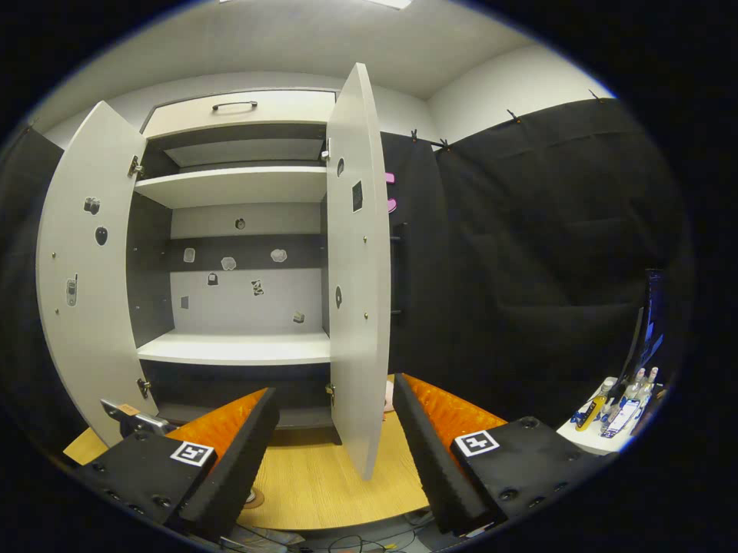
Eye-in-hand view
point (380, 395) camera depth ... 10.0 inches
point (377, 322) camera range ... 9.8 inches
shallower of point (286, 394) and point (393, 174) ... point (286, 394)
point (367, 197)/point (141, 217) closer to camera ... point (367, 197)
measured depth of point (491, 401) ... 35.3 inches
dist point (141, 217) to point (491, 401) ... 58.4 inches
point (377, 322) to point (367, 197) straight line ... 6.1 inches
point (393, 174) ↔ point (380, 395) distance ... 41.0 inches
